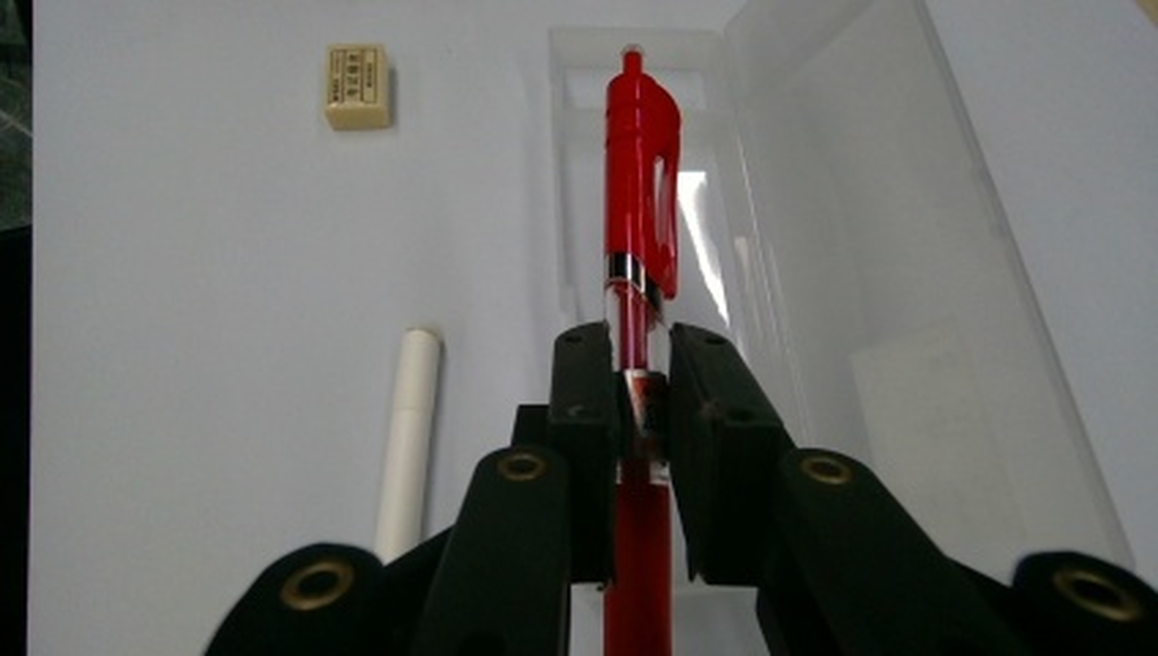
1. In terms of the image's left and right, which way does the white stick at 416,378 go to reach the red pen at 640,105?
(A) left
(B) right
B
2. The red pen at 640,105 is where the small beige eraser at 356,75 has to end up. Which way does it move, left or right?
(A) right
(B) left
A
3. In terms of width, is the small beige eraser at 356,75 smaller than 1 cm?
(A) Yes
(B) No
B
4. In comparison to the red pen at 640,105, how is the small beige eraser at 356,75 placed relative to the camera: farther or closer?
(A) closer
(B) farther
B
5. Moving the white stick at 416,378 so it sits at the red pen at 640,105: farther from the camera, or closer to the camera?
(A) farther
(B) closer
B
6. On screen, is the small beige eraser at 356,75 positioned down or up compared with the white stick at 416,378?
(A) up
(B) down
A
7. For reaching the white stick at 416,378, does the red pen at 640,105 go up or down in the picture?
(A) down
(B) up
A
